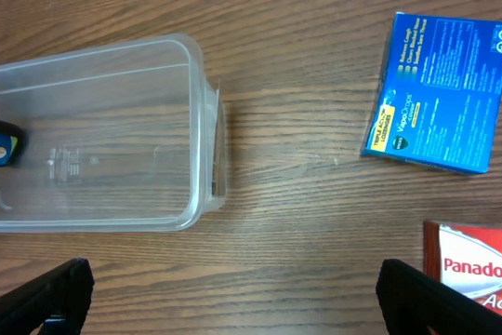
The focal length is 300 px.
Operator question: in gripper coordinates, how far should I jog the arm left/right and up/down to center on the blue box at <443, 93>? 6.1 inches to the right, 1.1 inches up
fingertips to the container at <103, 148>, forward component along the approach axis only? roughly 9.2 inches
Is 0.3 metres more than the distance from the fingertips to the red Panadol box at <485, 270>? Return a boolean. true
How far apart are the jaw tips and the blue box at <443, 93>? roughly 8.6 inches
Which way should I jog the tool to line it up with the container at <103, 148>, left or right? left
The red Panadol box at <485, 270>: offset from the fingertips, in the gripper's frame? 6.7 inches to the right, 3.0 inches down, 3.3 inches forward
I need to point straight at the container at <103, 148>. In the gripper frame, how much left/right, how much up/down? 5.5 inches to the left, 1.9 inches down
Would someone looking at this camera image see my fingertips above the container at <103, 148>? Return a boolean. false
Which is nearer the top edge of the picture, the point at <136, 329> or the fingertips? the fingertips
